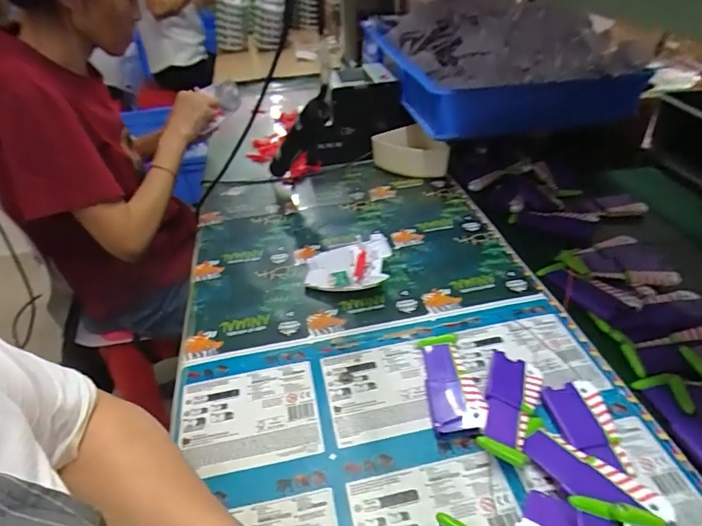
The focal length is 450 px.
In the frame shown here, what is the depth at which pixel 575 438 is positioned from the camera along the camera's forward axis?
0.400 meters

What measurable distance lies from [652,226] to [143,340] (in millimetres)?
905

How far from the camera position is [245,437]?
42.9 centimetres

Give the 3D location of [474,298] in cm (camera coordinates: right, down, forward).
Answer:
(15.4, 4.4, 56.1)

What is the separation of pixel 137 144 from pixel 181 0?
32.73 inches

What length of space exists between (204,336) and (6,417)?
290 mm

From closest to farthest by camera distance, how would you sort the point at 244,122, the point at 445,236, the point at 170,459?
the point at 170,459
the point at 445,236
the point at 244,122

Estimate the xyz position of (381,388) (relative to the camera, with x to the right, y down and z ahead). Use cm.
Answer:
(3.1, 12.9, 46.6)

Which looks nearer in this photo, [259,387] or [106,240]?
[259,387]

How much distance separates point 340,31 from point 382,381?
1.164 m

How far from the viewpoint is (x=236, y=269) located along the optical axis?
2.057 ft

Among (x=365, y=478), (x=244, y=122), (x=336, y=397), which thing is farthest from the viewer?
(x=244, y=122)

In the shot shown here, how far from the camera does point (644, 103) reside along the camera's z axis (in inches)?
31.47

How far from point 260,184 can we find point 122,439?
0.547 metres

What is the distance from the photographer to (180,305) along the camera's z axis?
0.817 meters

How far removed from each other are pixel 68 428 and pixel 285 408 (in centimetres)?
19.0

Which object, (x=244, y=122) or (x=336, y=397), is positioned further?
(x=244, y=122)

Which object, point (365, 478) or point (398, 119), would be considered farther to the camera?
point (398, 119)

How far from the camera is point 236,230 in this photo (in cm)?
70.3

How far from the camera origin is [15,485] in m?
0.216

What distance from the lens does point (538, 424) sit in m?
0.413

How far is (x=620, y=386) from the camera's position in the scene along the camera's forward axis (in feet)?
1.478

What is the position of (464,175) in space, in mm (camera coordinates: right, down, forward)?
(225, -175, 895)
